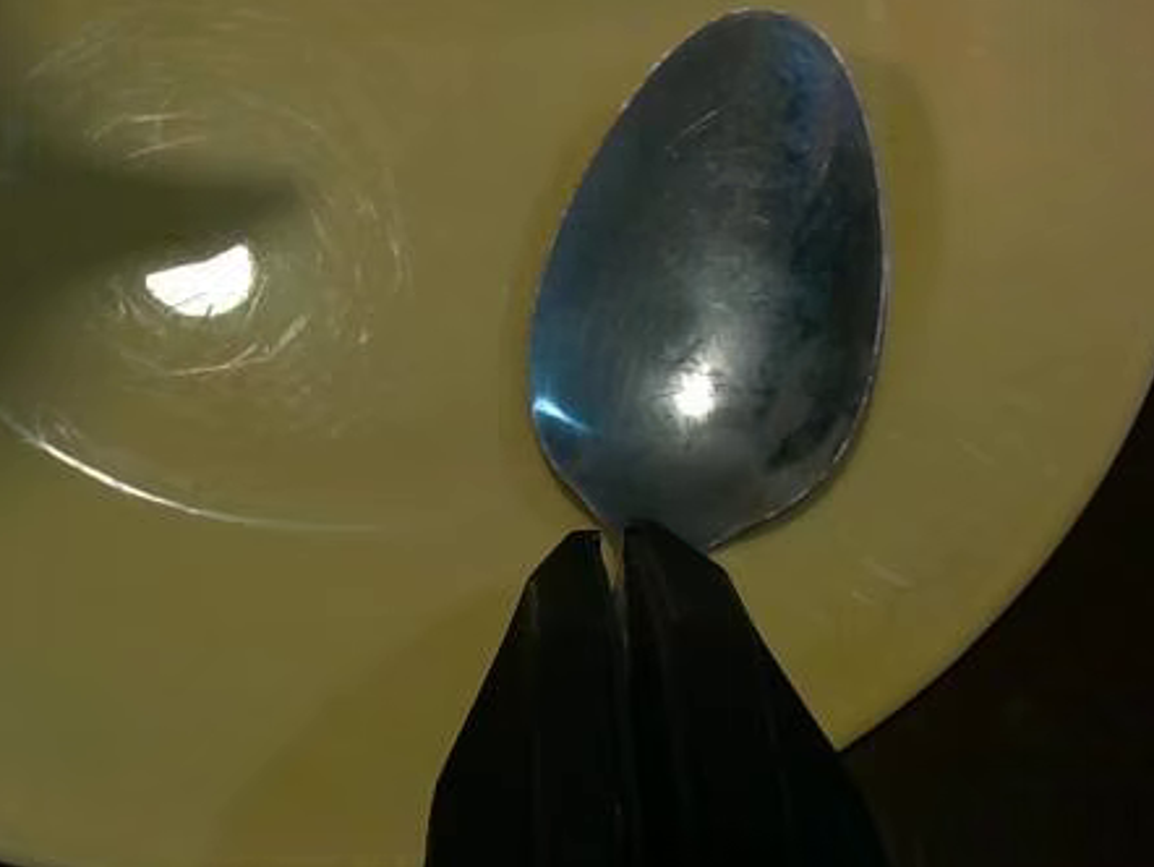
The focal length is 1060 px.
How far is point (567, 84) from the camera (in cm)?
12.4
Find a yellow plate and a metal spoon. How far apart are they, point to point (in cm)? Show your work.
Yellow plate: pixel (124, 163), depth: about 11.6 cm
Metal spoon: pixel (703, 353), depth: about 10.8 cm
Offset in the image plane: about 6.6 cm
Depth offset = 11.6 - 10.8 = 0.8 cm
Straight-line distance = sqrt(offset in the image plane^2 + depth offset^2) = sqrt(6.6^2 + 0.8^2) = 6.6 cm
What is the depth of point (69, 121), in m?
0.117
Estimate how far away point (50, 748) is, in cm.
9.7
